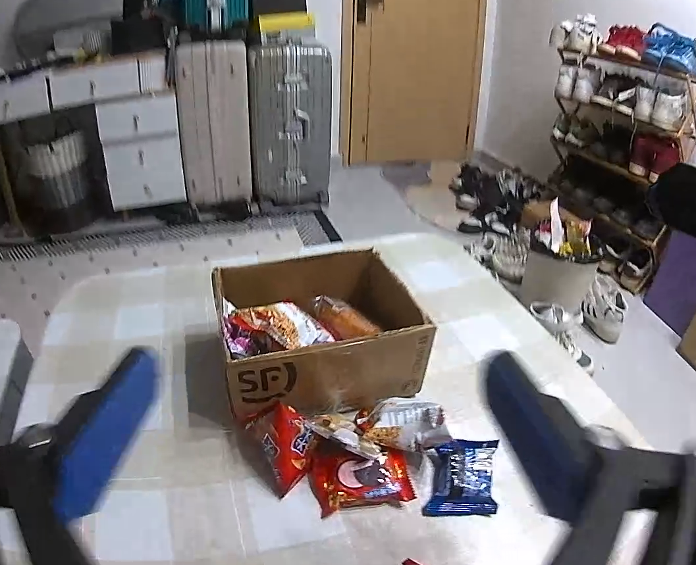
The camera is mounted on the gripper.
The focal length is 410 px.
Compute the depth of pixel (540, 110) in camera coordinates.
The distance between the lens and pixel (540, 110) is 243.1 cm.

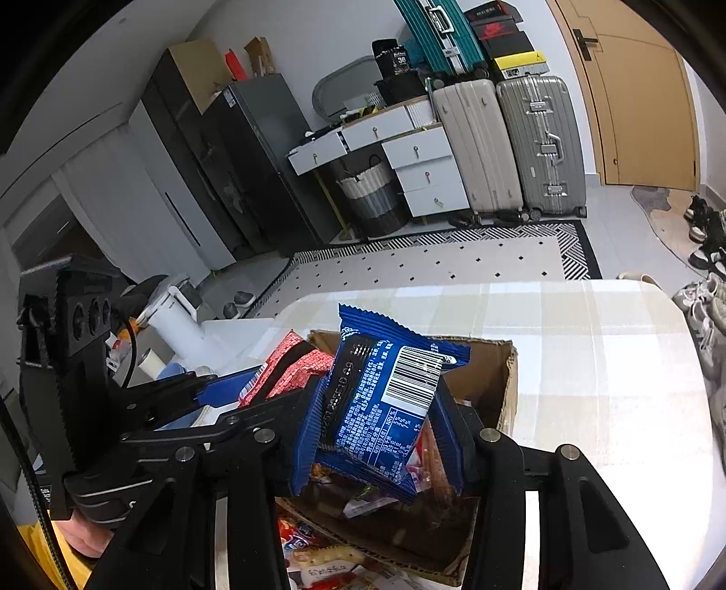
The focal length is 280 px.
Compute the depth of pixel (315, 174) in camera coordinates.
The distance between the lens and pixel (315, 174) is 178.1 cm.

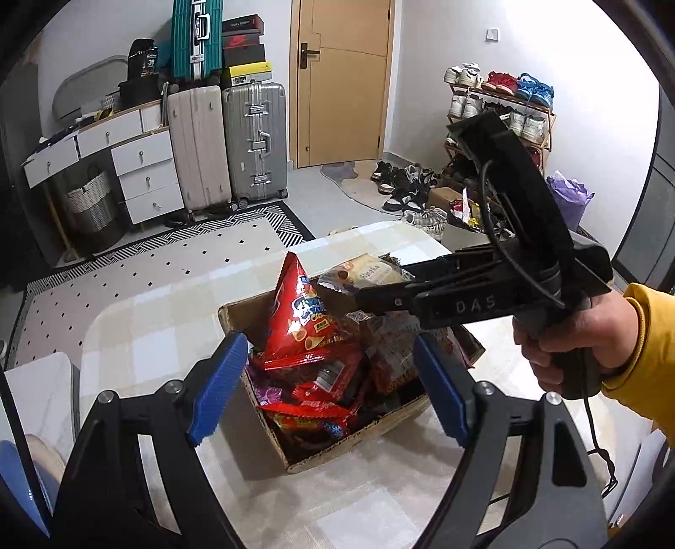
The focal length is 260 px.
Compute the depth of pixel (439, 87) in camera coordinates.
The distance between the lens and pixel (439, 87) is 194.5 cm.

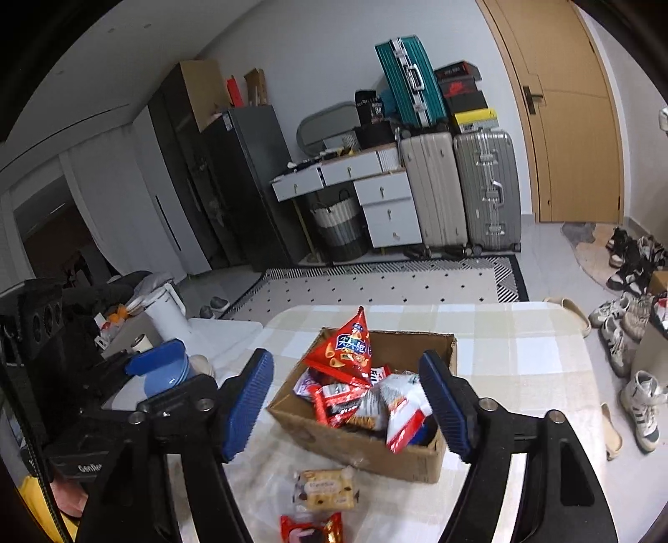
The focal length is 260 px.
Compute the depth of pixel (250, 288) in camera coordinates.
The distance between the lens and pixel (250, 288) is 224.5 cm.

